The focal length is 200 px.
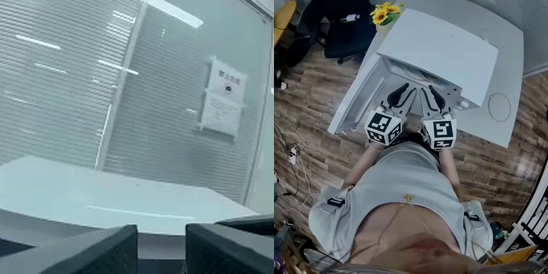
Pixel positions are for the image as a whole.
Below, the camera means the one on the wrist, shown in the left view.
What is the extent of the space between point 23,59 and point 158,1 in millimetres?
814

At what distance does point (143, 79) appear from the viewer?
1059 millimetres

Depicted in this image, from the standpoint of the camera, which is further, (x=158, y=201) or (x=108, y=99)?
(x=108, y=99)

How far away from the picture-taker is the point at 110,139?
3.379 ft

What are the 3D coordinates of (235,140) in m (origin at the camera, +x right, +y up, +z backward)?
(0.669, -0.031, -1.268)

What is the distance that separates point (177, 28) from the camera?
3.601ft

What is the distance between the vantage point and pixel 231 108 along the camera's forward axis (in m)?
1.236

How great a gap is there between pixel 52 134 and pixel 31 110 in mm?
153

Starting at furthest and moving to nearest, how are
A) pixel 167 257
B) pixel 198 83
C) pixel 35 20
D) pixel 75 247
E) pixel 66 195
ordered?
1. pixel 198 83
2. pixel 35 20
3. pixel 66 195
4. pixel 167 257
5. pixel 75 247

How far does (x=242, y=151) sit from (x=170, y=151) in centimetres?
57.4

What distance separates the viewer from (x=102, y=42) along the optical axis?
98.5cm

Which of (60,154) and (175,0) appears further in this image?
(175,0)

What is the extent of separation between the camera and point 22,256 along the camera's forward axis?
0.074m

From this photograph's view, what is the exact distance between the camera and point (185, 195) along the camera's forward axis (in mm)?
375

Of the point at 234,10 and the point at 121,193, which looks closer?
the point at 121,193

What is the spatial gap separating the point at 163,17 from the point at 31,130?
3.102 feet

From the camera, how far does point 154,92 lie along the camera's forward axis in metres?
1.080

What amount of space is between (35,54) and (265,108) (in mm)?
1534

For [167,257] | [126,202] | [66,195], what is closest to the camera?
[167,257]

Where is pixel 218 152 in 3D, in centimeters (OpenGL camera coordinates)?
(52.3, -10.7, -123.0)

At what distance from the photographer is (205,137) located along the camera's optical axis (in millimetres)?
1189

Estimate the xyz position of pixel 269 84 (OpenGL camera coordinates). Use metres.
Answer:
(1.015, 0.402, -1.330)

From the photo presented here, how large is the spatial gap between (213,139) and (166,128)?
33.5 cm
